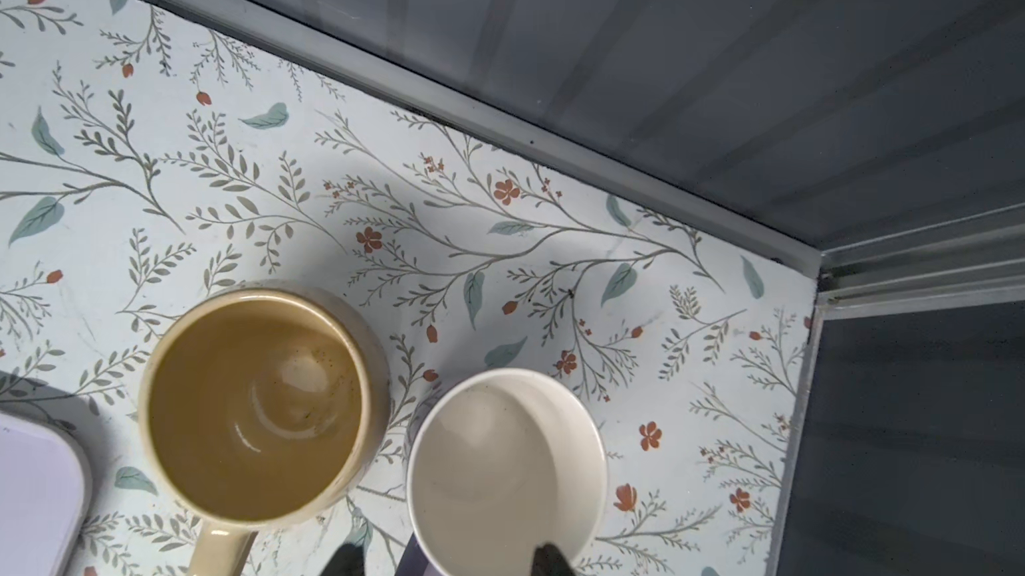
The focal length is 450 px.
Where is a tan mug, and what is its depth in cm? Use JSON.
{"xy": [262, 416], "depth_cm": 23.9}
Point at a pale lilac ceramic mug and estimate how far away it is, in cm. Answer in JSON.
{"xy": [506, 471], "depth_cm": 27.0}
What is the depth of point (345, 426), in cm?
24.7
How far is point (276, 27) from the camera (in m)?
0.290
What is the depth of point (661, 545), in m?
0.281
